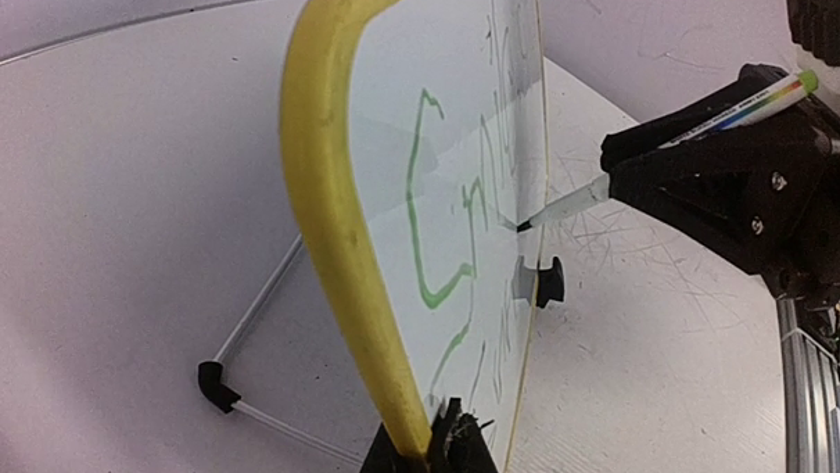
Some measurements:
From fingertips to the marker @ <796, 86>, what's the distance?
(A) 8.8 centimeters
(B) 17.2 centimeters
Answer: B
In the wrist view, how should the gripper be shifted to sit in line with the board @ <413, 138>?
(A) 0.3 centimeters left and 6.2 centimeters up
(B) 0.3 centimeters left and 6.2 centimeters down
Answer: A
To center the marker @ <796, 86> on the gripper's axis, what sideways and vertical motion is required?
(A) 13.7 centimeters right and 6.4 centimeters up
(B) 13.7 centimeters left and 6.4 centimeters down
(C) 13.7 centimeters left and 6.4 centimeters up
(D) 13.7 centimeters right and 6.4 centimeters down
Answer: A
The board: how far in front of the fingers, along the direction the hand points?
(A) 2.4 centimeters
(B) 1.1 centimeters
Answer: B
